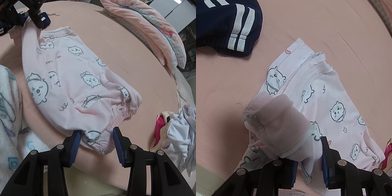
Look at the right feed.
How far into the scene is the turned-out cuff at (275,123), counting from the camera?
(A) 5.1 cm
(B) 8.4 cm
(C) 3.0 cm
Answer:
(B) 8.4 cm
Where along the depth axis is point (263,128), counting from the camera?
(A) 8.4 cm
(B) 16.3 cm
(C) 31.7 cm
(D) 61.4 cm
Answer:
(A) 8.4 cm
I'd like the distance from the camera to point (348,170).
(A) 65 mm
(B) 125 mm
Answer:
(A) 65 mm
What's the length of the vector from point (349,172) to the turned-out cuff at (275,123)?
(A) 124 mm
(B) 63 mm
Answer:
(B) 63 mm
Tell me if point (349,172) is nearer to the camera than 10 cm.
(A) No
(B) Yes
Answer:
(B) Yes
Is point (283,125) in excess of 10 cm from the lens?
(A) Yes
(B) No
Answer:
(B) No
